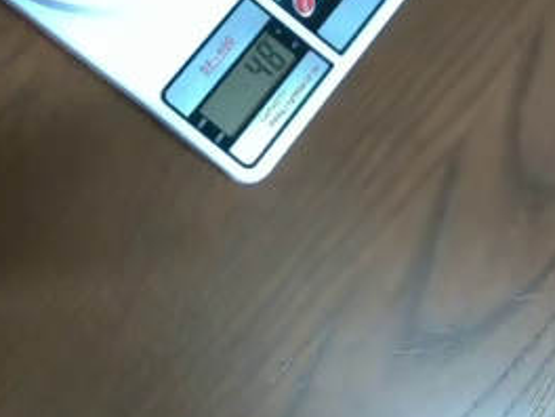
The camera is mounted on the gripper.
1. Checking: how far is the point at [522, 251] from my camera right now?
Options: 62.2 cm | 34.3 cm
34.3 cm
2. How far away from the viewer does the point at [429, 110] sit?
Options: 35.0 cm | 17.7 cm
35.0 cm
3. Depth of the point at [1, 405] from the viewer?
Options: 30.6 cm | 20.3 cm
30.6 cm
4. Tell me if the point at [30, 344] is nearer to the camera than 21 cm.
Options: Yes | No
No
5. How far does the point at [68, 163] sit from the point at [522, 251]?
Options: 15.1 cm | 22.6 cm | 33.8 cm
22.6 cm
6. What's the camera depth reading for the point at [505, 190]?
Options: 34.7 cm | 59.7 cm
34.7 cm
